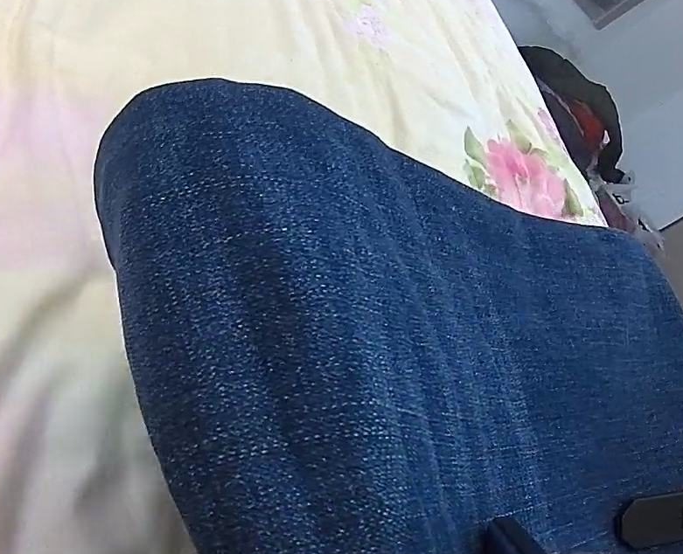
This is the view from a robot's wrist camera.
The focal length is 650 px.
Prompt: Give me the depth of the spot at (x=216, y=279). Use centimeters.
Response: 10.9 centimeters

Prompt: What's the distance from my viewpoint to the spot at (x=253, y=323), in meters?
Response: 0.107 meters

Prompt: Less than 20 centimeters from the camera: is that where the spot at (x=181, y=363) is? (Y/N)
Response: Y

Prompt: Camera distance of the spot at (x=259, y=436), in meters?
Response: 0.099 meters

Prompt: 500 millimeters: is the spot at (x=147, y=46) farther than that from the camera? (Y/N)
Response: N

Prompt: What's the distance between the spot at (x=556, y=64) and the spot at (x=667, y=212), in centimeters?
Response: 116.4 centimeters

